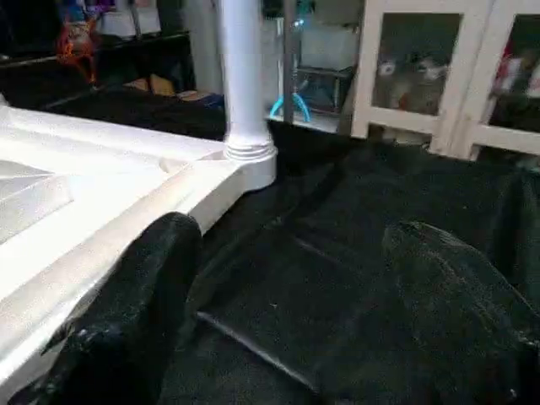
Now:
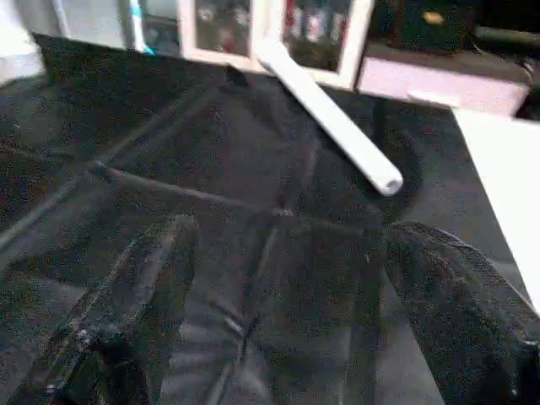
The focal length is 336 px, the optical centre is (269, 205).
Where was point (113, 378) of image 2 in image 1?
on the gripper
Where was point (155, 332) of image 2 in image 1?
on the gripper
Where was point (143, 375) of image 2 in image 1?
on the gripper
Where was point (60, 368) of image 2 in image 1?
on the gripper
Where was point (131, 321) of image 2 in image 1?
on the gripper
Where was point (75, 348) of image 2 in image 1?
on the gripper
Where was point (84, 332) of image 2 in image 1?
on the gripper
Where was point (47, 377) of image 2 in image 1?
on the gripper
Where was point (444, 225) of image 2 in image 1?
out of view
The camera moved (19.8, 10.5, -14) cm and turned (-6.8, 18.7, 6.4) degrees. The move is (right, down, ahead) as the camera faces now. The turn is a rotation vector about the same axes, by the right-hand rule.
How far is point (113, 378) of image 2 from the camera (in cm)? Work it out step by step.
Same point in image 1: it moves with the camera, so can't triangulate
Estimated depth ≈ 6.0 cm
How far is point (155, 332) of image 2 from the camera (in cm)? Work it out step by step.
Same point in image 1: it moves with the camera, so can't triangulate
Estimated depth ≈ 7.0 cm
